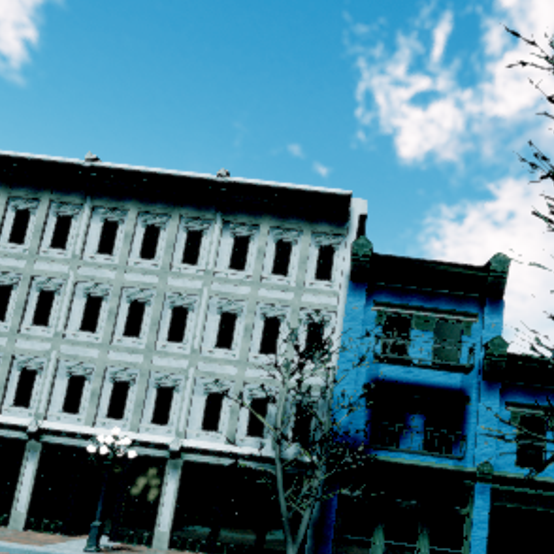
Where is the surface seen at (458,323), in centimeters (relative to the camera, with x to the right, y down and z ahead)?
(656, 171, 2100)

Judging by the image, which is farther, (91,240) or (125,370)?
(91,240)

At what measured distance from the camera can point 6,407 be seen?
22.1m

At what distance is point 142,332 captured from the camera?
22538mm

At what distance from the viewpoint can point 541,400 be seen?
1964 centimetres

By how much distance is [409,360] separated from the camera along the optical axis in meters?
19.6

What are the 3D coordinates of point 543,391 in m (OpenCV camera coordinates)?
(9.30, 3.97, 19.74)

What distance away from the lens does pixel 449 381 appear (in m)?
20.2

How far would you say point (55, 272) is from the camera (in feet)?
77.3

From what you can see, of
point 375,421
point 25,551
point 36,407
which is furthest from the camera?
point 36,407

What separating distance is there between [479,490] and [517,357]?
4.72 metres

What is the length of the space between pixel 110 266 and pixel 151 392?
501cm

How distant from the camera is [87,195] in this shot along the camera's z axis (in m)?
24.5

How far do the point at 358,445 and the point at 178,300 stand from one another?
848 centimetres

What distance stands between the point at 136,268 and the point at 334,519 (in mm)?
11584

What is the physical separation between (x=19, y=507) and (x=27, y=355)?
535cm

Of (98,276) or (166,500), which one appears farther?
(98,276)

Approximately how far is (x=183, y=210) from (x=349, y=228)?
628cm

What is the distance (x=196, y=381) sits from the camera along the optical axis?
21.7 m

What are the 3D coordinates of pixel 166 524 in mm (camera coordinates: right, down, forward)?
(-3703, 8473, 19946)

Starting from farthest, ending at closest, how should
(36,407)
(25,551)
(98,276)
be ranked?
1. (98,276)
2. (36,407)
3. (25,551)

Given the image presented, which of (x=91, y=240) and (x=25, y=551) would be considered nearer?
(x=25, y=551)

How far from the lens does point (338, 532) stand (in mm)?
18843
